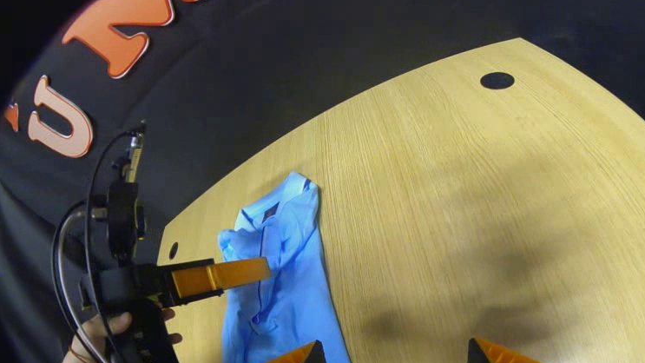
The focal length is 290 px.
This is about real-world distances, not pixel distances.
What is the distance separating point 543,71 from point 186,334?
84.4 centimetres

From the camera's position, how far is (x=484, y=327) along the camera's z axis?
6.78 inches

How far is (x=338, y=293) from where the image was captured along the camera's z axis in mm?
287

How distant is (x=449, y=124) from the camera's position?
1.136 feet

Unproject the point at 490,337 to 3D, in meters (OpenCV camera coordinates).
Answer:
(0.134, 0.144, 0.163)

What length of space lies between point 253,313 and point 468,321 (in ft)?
0.855

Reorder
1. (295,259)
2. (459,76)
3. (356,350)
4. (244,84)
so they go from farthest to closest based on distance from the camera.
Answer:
(244,84) > (459,76) > (295,259) > (356,350)

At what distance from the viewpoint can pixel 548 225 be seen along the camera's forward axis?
19.0 centimetres

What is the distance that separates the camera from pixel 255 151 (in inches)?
25.49

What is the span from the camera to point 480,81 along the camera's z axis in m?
0.368

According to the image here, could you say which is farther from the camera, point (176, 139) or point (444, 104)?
point (176, 139)

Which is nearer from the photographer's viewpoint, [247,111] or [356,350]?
[356,350]

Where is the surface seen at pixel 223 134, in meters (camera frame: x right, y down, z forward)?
(-0.221, -0.123, 0.585)

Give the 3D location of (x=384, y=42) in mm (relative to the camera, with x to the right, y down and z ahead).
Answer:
(92, -292, 444)

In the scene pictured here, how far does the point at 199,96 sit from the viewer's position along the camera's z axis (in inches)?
19.13

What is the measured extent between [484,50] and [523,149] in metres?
0.311

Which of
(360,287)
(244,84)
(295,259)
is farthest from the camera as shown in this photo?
(244,84)

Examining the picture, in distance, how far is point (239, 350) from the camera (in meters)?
0.307

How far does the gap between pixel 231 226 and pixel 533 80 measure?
0.608 m

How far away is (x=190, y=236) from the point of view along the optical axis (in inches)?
25.72

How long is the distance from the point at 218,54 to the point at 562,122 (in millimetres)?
523

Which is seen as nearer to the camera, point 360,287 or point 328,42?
point 360,287

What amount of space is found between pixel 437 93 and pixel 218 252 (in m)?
0.514
